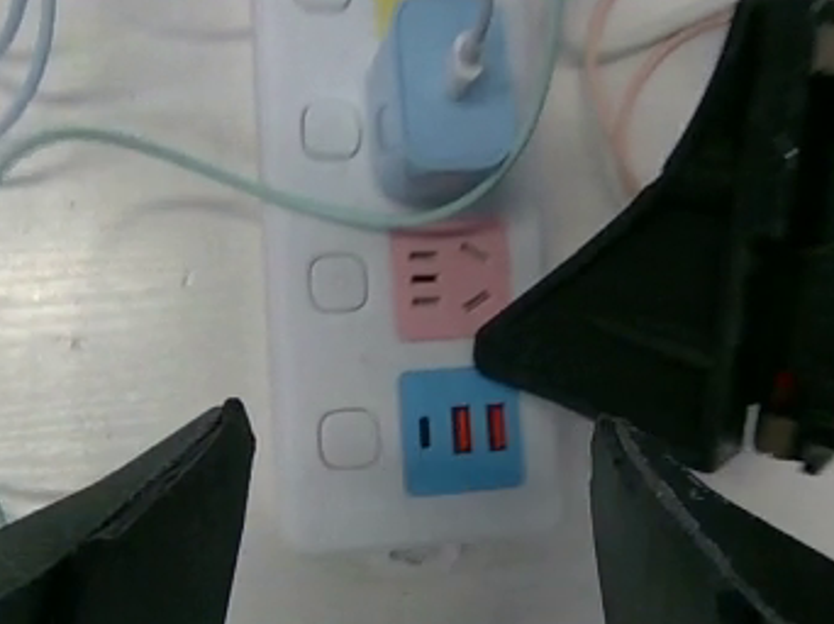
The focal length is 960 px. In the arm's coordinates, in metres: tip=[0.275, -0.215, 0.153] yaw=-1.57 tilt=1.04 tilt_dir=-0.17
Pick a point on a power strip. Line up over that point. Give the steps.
Power strip: pixel (403, 449)
Spot straight below the gripper: (322, 437)
Gap right in the picture ≈ 0.022 m
Gap up in the picture ≈ -0.003 m
Picture right, in the arm's axes = (cos(yaw), sin(yaw)) = (cos(-1.57), sin(-1.57)) = (0.001, -1.000)
Picture up, in the arm's axes = (-sin(yaw), cos(yaw)) = (1.000, 0.001)
Move = gap right · picture right + gap up · picture up = 0.022 · (0.001, -1.000) + (-0.003) · (1.000, 0.001) = (-0.003, -0.022) m
Target = tip + move = (0.275, -0.215) + (-0.003, -0.022) = (0.272, -0.237) m
Length of the move = √((-0.003)² + (-0.022)²) = 0.022 m
Already lined up (within 0.02 m)? 0.022 ≥ 0.02, so no
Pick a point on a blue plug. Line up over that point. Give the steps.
Blue plug: pixel (442, 145)
Spot straight below the gripper: (322, 437)
Gap right in the picture ≈ 0.019 m
Gap up in the picture ≈ 0.067 m
Picture right, in the arm's axes = (cos(yaw), sin(yaw)) = (cos(-1.57), sin(-1.57)) = (0.001, -1.000)
Picture up, in the arm's axes = (-sin(yaw), cos(yaw)) = (1.000, 0.001)
Move = gap right · picture right + gap up · picture up = 0.019 · (0.001, -1.000) + 0.067 · (1.000, 0.001) = (0.067, -0.019) m
Target = tip + move = (0.275, -0.215) + (0.067, -0.019) = (0.342, -0.234) m
Length of the move = √(0.067² + (-0.019)²) = 0.070 m
Already lined up (within 0.02 m)? 0.070 ≥ 0.02, so no
